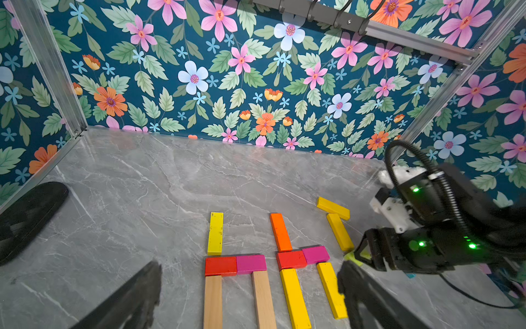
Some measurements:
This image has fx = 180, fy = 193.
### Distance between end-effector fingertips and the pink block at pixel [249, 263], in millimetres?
305 mm

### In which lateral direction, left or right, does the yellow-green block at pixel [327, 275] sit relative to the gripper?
Right

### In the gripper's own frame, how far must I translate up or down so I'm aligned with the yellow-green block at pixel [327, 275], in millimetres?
Down by 278 mm

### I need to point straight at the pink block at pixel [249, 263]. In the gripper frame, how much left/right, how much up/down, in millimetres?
Left by 10 mm; down by 243 mm

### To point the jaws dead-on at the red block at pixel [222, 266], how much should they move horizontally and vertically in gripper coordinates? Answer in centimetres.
Left by 6.2 cm; down by 23.2 cm

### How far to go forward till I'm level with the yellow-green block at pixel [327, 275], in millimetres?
183 mm

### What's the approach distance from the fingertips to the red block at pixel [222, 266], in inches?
6.7 in

